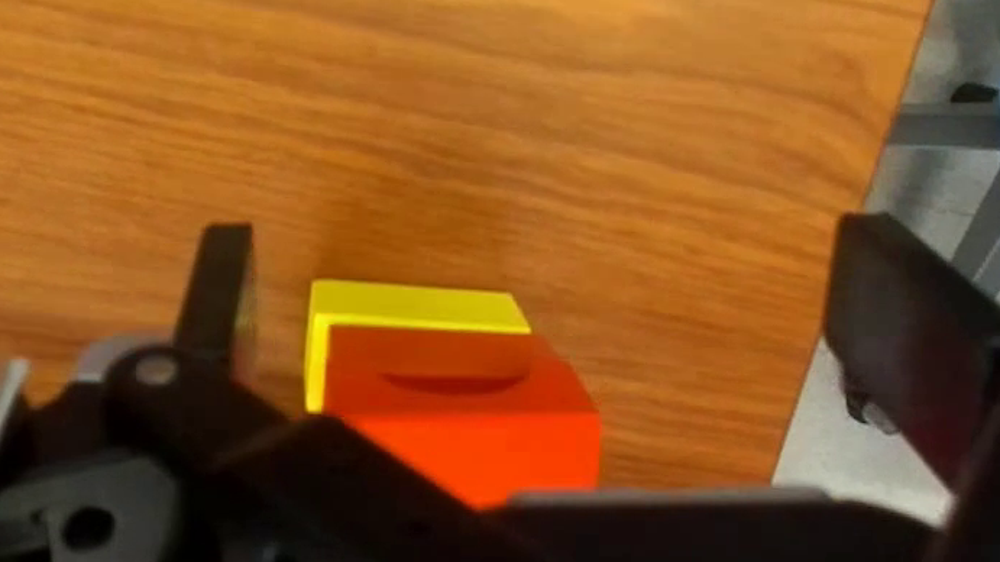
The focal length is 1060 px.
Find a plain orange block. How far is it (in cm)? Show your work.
Position in the image: (473, 404)
Edge pixels: (326, 412), (599, 425)
Apparent size = √((599 − 326)² + (425 − 412)²) = 273 px
Actual size ≈ 6.5 cm
Depth = focal length × actual size / apparent size = 1060 × 6.5 / 273 = 25.2 cm
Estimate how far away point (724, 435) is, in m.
0.347
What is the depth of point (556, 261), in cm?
32.9
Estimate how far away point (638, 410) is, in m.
0.343
